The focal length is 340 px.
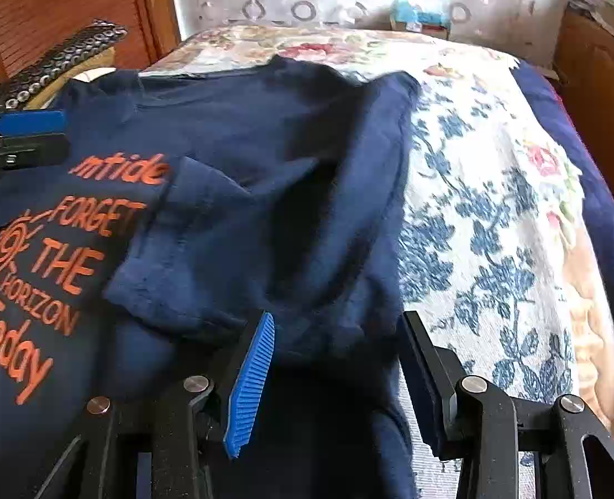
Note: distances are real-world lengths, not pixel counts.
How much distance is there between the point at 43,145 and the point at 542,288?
0.881ft

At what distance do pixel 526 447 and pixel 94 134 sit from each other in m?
0.362

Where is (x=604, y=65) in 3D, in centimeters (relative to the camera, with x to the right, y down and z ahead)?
(130.3, -80.4, 91.1)

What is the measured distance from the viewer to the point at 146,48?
1093 mm

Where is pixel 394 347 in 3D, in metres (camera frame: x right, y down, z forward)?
(0.031, 0.036, 0.118)

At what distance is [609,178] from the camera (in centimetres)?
97.7

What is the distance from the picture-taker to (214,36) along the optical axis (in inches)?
46.32

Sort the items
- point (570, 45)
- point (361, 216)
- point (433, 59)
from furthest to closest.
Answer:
point (570, 45)
point (433, 59)
point (361, 216)

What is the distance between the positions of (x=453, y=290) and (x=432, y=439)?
3.54 inches

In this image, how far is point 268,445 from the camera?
0.362 ft

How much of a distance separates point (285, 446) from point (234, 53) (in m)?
1.241

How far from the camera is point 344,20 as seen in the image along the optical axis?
5.351 ft

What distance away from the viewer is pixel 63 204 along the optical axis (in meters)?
0.209

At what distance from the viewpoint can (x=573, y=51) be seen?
1149 mm

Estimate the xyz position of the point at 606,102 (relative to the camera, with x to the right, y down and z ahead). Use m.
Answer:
(1.284, -0.625, 0.952)

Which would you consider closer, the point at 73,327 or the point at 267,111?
the point at 73,327

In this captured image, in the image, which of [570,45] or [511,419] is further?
[570,45]

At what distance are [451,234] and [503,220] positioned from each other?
0.034 meters

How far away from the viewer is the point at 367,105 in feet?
0.657

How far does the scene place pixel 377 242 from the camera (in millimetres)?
150

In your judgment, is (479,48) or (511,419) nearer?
(511,419)

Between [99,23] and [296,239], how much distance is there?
1.754ft

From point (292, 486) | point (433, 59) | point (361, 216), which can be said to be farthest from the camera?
point (433, 59)
